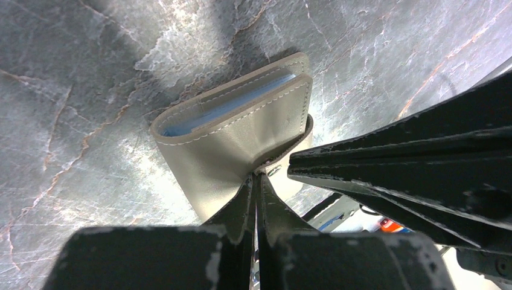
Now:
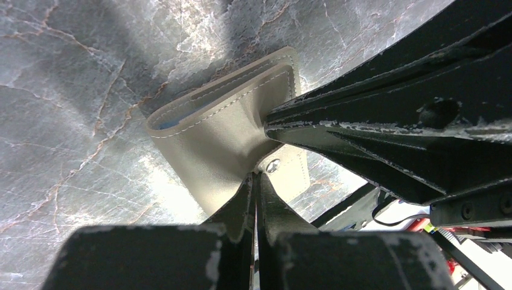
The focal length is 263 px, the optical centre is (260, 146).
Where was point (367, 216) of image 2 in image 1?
[354, 207]
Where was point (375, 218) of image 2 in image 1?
[362, 208]
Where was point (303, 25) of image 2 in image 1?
[283, 29]
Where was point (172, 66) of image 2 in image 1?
[131, 87]
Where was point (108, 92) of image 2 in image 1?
[55, 123]
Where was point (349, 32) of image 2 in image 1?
[334, 33]
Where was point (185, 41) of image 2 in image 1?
[143, 59]
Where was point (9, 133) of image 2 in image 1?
out of view
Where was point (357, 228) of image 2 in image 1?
[345, 219]
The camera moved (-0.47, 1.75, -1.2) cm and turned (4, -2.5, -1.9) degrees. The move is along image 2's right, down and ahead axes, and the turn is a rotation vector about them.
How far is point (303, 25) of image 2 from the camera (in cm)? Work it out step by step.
Match in image 1: (283, 29)
Lens distortion: small
Without the rotation = (283, 29) rotated by (-4, 2.5, 1.9) degrees = (297, 51)
Parallax in y = 51 − 25 = 26 px
Pixels from centre = 51 − 146 = -95 px
Depth = (focal length × move down − pixels from centre × move ahead) / parallax = (263 × 1.75 − (-95) × (-1.2)) / 26 = (460.25 − 114) / 26 = 346.25 / 26 = 13.3 cm
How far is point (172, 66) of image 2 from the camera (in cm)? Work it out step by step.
Match in image 1: (131, 87)
Lens distortion: small
Without the rotation = (131, 87) rotated by (-4, 2.5, 1.9) degrees = (148, 103)
Parallax in y = 103 − 66 = 37 px
Pixels from centre = 103 − 146 = -43 px
Depth = (focal length × move down − pixels from centre × move ahead) / parallax = (263 × 1.75 − (-43) × (-1.2)) / 37 = (460.25 − 51.6) / 37 = 408.65 / 37 = 11.0 cm
